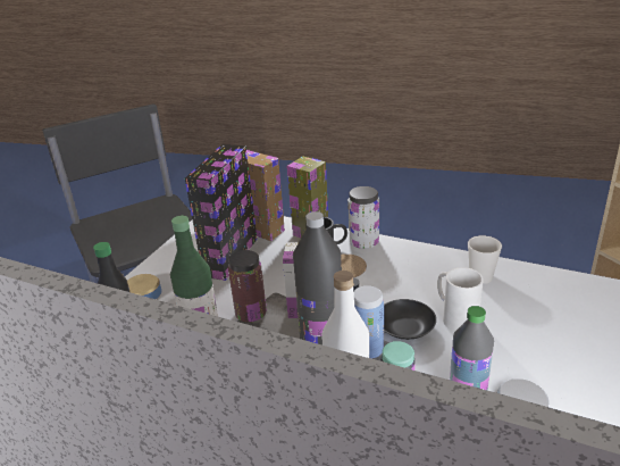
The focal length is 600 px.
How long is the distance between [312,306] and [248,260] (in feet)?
0.664

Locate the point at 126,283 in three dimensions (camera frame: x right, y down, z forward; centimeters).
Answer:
(-37.0, 10.2, 121.9)

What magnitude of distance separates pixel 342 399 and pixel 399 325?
888 millimetres

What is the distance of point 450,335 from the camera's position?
1.239 meters

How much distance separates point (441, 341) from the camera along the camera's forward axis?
1.226m

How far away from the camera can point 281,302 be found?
135.8cm

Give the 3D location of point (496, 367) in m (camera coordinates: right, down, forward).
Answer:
(0.356, 0.257, 1.157)

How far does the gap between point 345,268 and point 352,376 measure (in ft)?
3.511

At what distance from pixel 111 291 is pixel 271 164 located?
1.045m

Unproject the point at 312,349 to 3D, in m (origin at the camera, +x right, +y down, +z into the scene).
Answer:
(0.002, 0.079, 0.408)

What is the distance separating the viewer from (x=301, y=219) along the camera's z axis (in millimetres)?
1554

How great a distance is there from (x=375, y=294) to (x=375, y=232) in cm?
39.3

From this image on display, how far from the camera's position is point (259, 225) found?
1.581m

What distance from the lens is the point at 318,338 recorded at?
3.778 ft

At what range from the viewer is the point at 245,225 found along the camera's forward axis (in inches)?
59.63

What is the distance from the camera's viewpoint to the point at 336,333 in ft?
3.114

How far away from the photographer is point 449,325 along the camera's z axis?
1253 mm
